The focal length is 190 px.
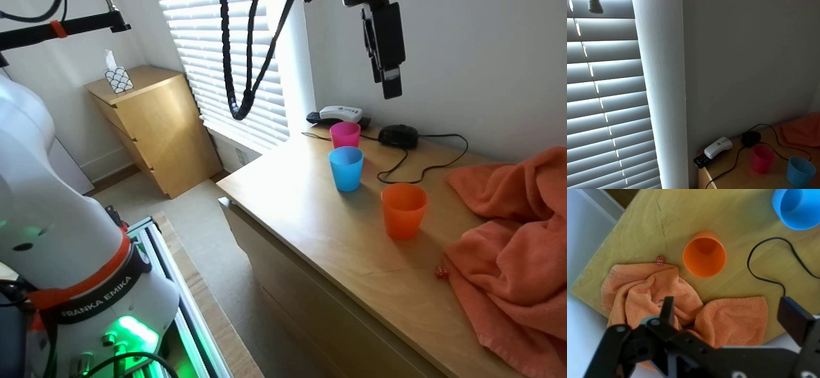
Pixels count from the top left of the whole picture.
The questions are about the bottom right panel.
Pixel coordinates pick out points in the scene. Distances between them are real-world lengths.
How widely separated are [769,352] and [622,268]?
16.17 inches

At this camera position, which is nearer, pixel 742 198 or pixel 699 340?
pixel 699 340

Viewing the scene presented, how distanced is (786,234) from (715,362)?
383 mm

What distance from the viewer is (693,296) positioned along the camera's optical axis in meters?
0.459

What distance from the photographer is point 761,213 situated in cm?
37.5

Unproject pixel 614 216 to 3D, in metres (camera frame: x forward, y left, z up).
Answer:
(1.067, 0.438, 0.378)

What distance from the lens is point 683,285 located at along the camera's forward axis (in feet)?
1.438

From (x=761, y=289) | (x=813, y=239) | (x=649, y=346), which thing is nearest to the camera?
(x=649, y=346)

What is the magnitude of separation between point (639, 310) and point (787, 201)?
0.371 metres

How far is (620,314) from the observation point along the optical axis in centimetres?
44.5

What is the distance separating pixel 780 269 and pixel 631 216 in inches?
13.33

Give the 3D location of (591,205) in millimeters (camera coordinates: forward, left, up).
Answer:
(948, 506, 388)

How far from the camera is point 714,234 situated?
1.323 feet

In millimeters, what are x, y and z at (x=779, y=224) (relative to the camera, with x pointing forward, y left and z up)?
(382, -167, 115)

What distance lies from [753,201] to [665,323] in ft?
1.096

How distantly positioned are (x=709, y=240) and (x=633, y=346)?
0.331 m

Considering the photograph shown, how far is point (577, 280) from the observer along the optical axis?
1.623ft

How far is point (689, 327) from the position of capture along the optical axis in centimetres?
49.7

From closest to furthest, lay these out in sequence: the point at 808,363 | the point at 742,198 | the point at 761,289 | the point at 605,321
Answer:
the point at 808,363
the point at 742,198
the point at 761,289
the point at 605,321

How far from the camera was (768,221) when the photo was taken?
0.381m

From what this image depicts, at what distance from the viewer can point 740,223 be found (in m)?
0.388

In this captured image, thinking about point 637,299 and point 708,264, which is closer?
point 708,264

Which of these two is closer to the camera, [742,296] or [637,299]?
[637,299]
